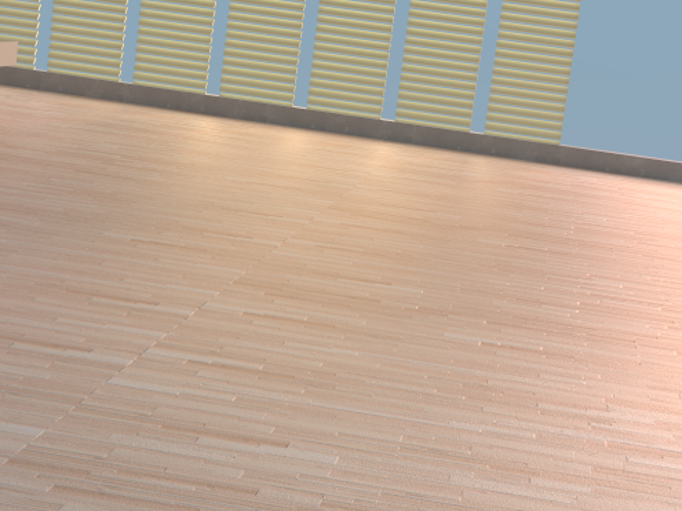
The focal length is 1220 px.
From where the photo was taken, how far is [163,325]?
346 centimetres

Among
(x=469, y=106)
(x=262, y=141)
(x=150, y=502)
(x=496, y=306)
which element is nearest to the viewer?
(x=150, y=502)

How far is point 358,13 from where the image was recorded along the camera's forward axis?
28.0 feet

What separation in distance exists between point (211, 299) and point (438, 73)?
5012 mm

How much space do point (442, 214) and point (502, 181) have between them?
59.7 inches

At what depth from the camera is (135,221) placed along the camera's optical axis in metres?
4.82

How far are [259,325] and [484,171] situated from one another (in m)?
4.24

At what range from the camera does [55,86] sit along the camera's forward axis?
8.96m

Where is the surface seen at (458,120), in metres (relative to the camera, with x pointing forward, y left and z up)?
(8.53, -0.82, 0.95)

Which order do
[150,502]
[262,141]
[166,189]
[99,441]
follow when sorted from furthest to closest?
[262,141], [166,189], [99,441], [150,502]

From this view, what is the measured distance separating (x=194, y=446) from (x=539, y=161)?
617 centimetres

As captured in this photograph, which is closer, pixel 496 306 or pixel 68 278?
pixel 68 278

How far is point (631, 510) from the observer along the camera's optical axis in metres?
2.53

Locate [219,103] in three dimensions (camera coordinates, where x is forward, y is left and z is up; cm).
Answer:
(877, 86, 108)

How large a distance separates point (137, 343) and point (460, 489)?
1.10 meters

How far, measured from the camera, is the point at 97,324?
3.41m

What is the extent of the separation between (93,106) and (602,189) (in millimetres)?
3474

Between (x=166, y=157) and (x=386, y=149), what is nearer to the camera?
(x=166, y=157)

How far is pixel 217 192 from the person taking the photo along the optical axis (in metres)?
5.68

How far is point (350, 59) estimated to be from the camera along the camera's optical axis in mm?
8584

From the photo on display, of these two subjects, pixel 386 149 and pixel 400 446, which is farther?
pixel 386 149

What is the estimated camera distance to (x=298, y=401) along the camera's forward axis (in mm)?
2966

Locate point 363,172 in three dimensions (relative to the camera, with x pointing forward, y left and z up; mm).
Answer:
(6878, -125, 466)
